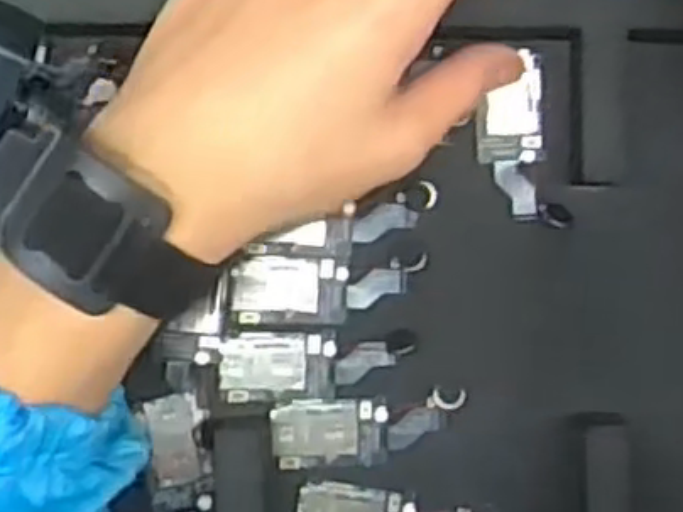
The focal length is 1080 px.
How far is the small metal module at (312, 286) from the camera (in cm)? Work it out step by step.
Edges: (226, 290), (405, 293)
Actual span ≈ 6.0 cm
Span in the image = √((405 − 226)² + (293 − 290)²) = 179 px
Distance from the camera = focal length × actual span / span in the image = 1080 × 6.0 / 179 = 36.2 cm
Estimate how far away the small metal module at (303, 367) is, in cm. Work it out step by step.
Edges: (218, 352), (414, 350)
Actual span ≈ 6.6 cm
Span in the image = √((414 − 218)² + (352 − 350)²) = 196 px
Distance from the camera = focal length × actual span / span in the image = 1080 × 6.6 / 196 = 36.4 cm
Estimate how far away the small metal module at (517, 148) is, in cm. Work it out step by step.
Edges: (521, 47), (554, 226)
Actual span ≈ 6.2 cm
Span in the image = √((554 − 521)² + (226 − 47)²) = 182 px
Distance from the camera = focal length × actual span / span in the image = 1080 × 6.2 / 182 = 36.8 cm
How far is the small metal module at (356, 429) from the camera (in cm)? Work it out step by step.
Edges: (268, 419), (466, 403)
Actual span ≈ 6.7 cm
Span in the image = √((466 − 268)² + (419 − 403)²) = 199 px
Distance from the camera = focal length × actual span / span in the image = 1080 × 6.7 / 199 = 36.4 cm
